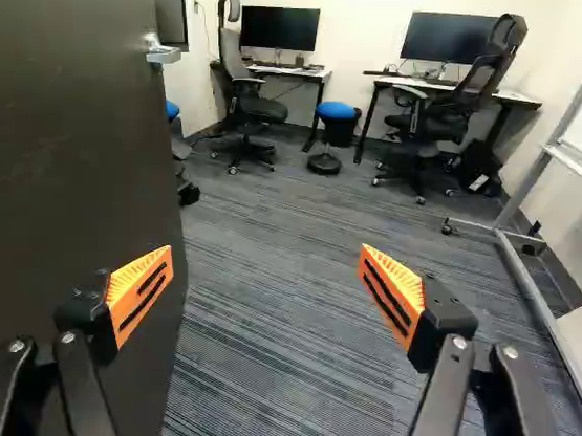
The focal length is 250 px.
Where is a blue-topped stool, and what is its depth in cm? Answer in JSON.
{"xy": [341, 116], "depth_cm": 197.9}
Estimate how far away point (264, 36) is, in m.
2.610
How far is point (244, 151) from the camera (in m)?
2.568
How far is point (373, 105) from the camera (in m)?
2.562
